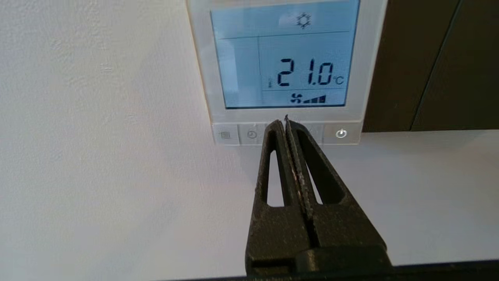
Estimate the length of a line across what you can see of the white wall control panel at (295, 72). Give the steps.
True size: about 8.6 cm
Edges: (200, 72), (373, 72)
Apparent size = 373 - 200 = 173 px
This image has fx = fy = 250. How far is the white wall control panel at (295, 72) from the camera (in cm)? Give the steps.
Depth = focal length * true size / apparent size = 250 * 8.6 / 173 = 12.4 cm
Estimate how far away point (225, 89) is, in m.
0.135
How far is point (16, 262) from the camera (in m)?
0.271
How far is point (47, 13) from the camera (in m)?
0.135
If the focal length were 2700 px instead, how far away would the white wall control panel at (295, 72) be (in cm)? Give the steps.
Depth = focal length * true size / apparent size = 2700 * 8.6 / 173 = 134.2 cm
